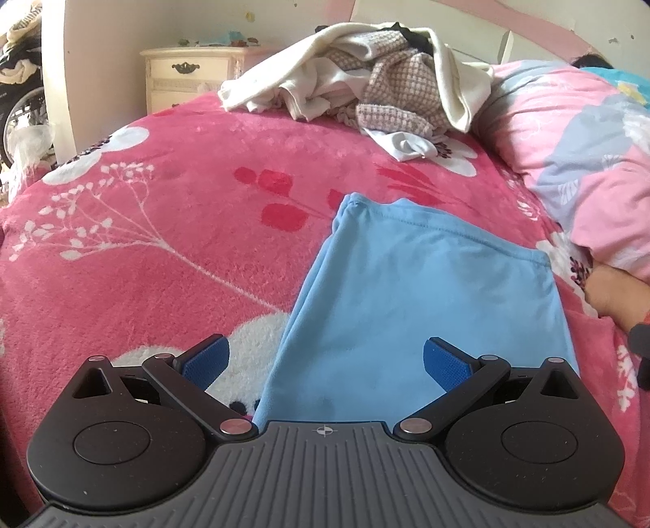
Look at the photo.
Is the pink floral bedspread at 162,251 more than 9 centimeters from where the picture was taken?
Yep.
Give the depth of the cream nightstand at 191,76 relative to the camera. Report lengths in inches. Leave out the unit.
37.8
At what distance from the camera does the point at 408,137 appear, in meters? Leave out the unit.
0.470
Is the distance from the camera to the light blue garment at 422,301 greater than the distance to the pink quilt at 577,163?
Nope.
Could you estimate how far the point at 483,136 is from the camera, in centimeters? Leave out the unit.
60.9
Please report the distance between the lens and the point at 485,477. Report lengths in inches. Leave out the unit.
1.5
